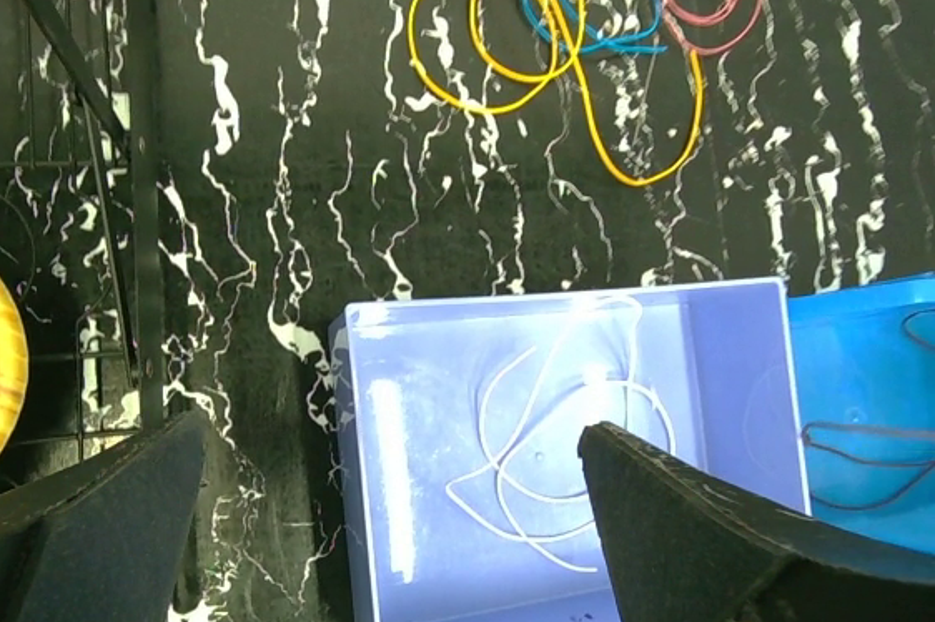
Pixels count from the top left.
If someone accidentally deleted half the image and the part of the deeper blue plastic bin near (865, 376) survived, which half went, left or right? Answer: left
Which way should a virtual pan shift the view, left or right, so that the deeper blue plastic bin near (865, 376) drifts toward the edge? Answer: left
